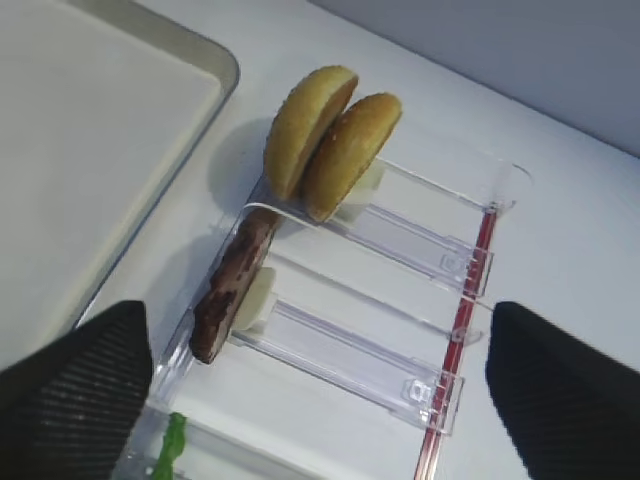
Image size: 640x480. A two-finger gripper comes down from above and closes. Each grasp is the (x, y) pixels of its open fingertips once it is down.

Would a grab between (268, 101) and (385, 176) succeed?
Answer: Yes

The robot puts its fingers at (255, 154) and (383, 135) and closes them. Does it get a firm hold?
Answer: No

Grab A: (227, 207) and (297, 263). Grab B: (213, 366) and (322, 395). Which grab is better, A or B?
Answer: A

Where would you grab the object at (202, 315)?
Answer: [[197, 229], [263, 355]]

